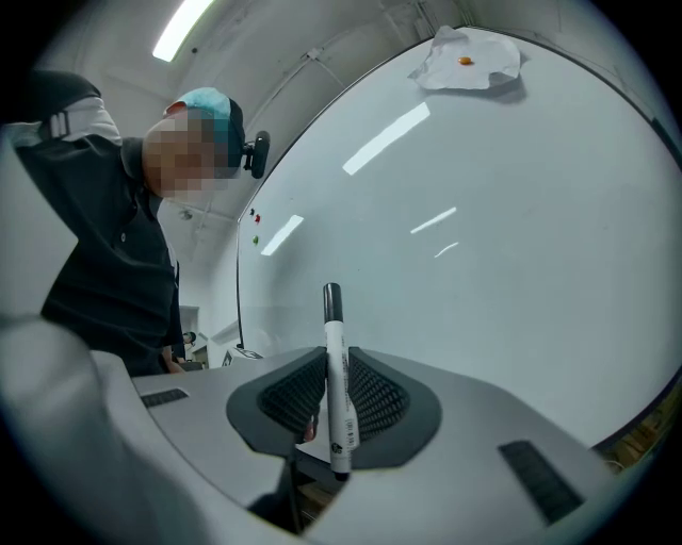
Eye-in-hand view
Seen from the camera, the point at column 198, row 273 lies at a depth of 263.7 cm.
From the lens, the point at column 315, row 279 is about 29.8 cm away.
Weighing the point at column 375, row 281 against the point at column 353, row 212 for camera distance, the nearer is the point at column 375, row 281.
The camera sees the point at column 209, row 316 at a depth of 245.3 cm.
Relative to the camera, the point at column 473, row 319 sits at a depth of 14.4 cm.
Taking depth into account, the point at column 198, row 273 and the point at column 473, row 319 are 392.7 cm apart.
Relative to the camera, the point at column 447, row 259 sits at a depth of 16.9 cm.
